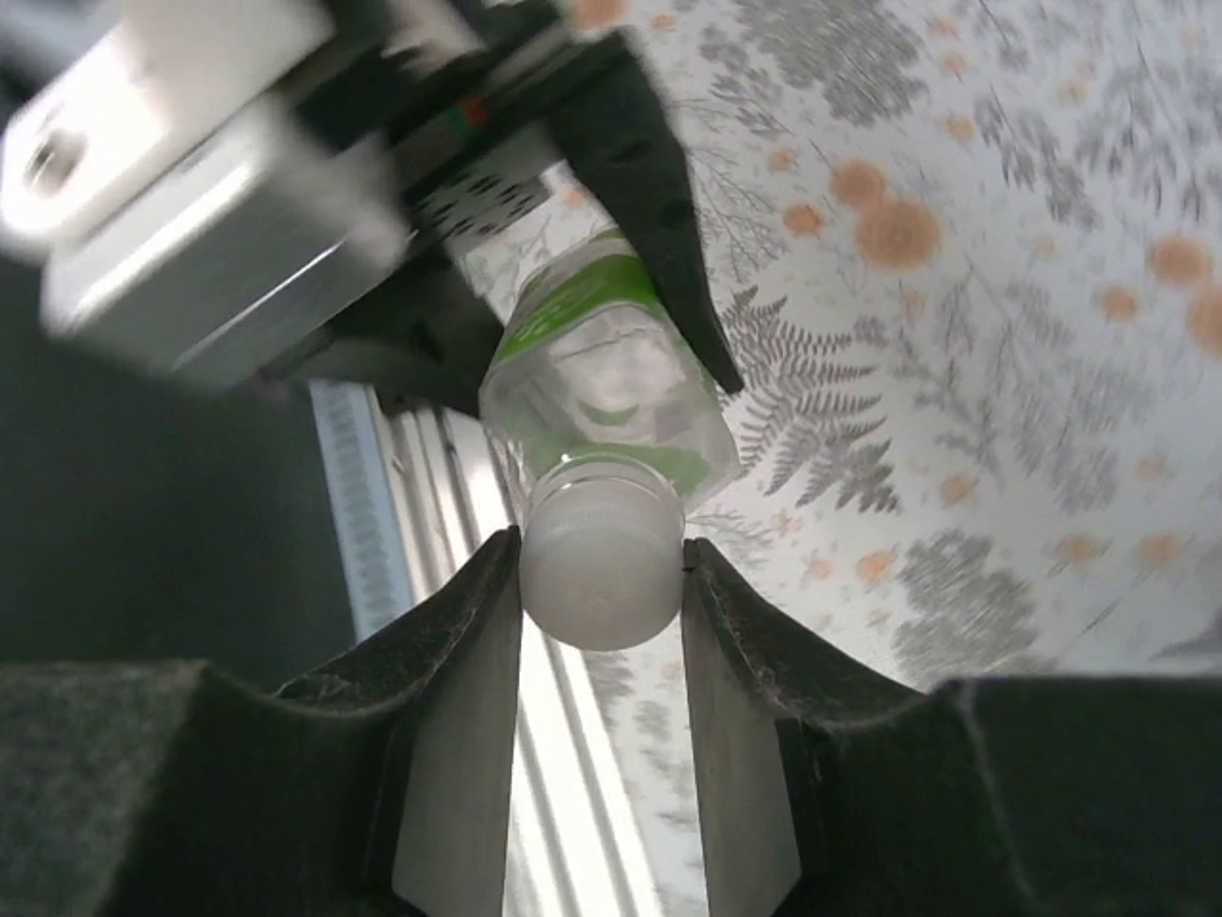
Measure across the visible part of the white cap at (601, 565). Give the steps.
Real size ≈ 3.6 cm
Edges: (601, 461), (601, 650)
Apparent size = 650 − 461 = 189 px
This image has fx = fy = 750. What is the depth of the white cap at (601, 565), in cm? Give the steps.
Depth = focal length × real size ÷ apparent size = 750 × 3.6 ÷ 189 = 14.3 cm
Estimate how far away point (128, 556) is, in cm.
51.4
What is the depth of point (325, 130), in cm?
9.2
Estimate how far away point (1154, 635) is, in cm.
35.4
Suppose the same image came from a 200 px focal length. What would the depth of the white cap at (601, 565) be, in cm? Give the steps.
Depth = focal length × real size ÷ apparent size = 200 × 3.6 ÷ 189 = 3.8 cm
